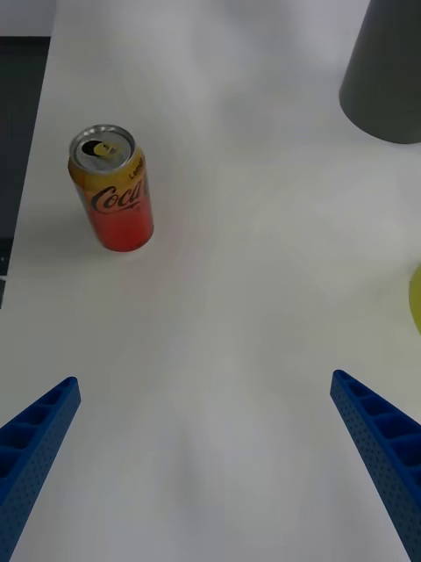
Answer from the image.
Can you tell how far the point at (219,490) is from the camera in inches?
11.4
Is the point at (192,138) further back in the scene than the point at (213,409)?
Yes
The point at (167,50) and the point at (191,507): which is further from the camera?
point at (167,50)
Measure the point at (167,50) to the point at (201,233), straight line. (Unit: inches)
14.1
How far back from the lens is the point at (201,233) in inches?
15.8
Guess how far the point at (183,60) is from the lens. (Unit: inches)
21.5
